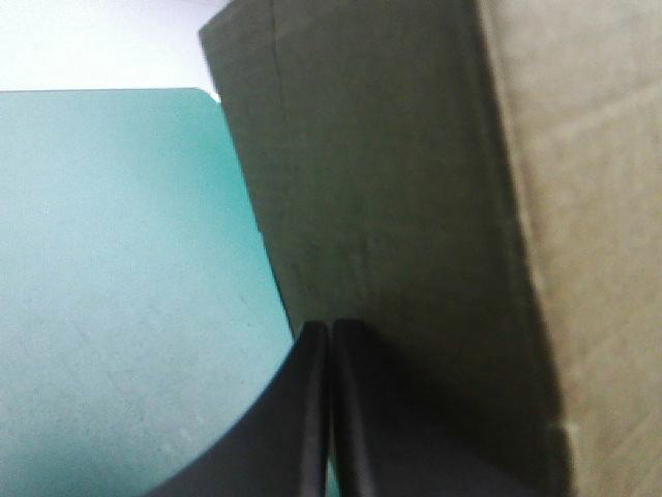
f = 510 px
I need to know: is point [254, 448] nearer the camera than point [372, 331] is? Answer: yes
Checking: how far is point [364, 94] from my camera right now? Reply in plain English. Answer: Measured from the camera, point [364, 94] is 8.7 cm away.
whether point [629, 166] is farther from the viewer than point [368, 269] Answer: no
What depth does the camera see point [128, 45] at? Reply in plain English. Answer: The depth of point [128, 45] is 65.9 cm.
